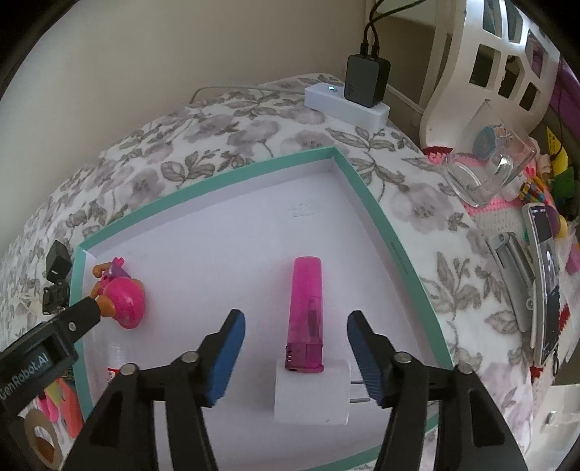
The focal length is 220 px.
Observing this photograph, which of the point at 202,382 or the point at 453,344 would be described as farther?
the point at 453,344

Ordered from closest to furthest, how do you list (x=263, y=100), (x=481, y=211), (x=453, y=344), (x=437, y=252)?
(x=453, y=344)
(x=437, y=252)
(x=481, y=211)
(x=263, y=100)

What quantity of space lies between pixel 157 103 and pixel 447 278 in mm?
539

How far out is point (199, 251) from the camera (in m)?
0.179

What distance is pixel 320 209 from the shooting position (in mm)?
190

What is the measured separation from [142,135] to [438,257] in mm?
472

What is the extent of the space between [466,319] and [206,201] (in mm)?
256

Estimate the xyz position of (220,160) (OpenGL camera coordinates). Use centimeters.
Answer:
(-8.5, 10.9, -23.1)

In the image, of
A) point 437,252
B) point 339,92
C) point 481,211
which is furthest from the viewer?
point 339,92

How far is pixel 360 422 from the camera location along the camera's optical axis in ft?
0.383

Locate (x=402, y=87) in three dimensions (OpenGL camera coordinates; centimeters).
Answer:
(19.6, 30.5, -28.3)

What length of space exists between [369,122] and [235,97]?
237 millimetres

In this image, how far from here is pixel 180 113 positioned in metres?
0.304

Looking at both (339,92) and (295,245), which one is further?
(339,92)

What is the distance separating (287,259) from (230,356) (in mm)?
95

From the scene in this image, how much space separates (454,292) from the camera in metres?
0.152

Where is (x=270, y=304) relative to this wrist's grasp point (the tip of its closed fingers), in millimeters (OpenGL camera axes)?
(-18, 0, -28)

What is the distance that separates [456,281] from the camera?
0.156 meters

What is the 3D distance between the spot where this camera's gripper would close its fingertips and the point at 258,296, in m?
0.042

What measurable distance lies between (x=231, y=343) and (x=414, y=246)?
0.530 ft

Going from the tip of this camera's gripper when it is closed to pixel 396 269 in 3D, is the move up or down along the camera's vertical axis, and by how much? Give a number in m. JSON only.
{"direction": "up", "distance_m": 0.026}

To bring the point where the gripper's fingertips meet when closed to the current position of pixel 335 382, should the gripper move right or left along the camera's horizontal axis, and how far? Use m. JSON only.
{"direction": "right", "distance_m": 0.022}

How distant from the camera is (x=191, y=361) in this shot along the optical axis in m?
0.072

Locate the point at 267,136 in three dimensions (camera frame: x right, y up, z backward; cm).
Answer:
(-3.3, 14.6, -24.5)

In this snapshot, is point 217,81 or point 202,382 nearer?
point 202,382

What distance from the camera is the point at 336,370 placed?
0.110m

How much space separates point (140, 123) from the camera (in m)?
0.320
